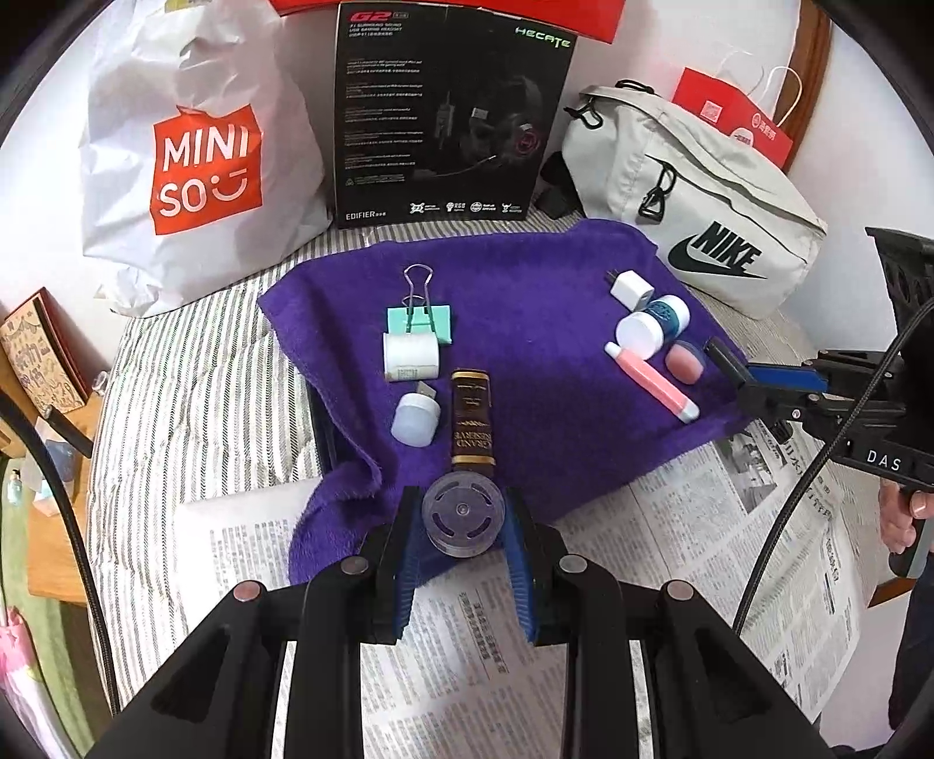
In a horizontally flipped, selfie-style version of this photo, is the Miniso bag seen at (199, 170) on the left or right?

Right

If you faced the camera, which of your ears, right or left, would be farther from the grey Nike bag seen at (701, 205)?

Right

